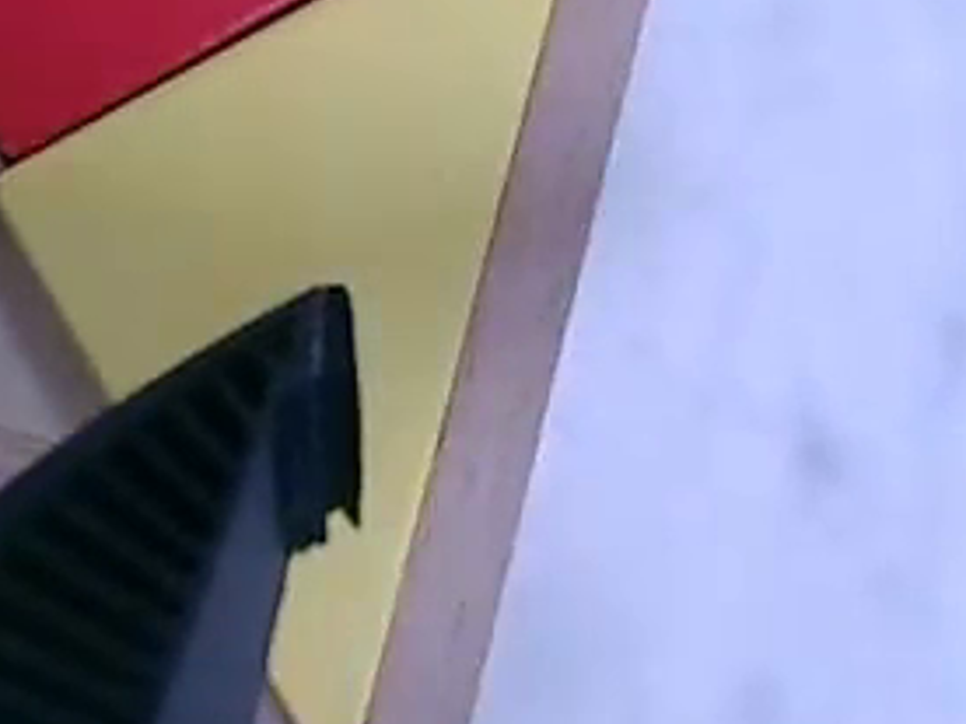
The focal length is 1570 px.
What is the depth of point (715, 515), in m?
0.16
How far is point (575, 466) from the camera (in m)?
0.16
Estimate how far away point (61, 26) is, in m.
0.15
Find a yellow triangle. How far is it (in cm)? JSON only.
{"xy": [341, 152], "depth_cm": 15.5}
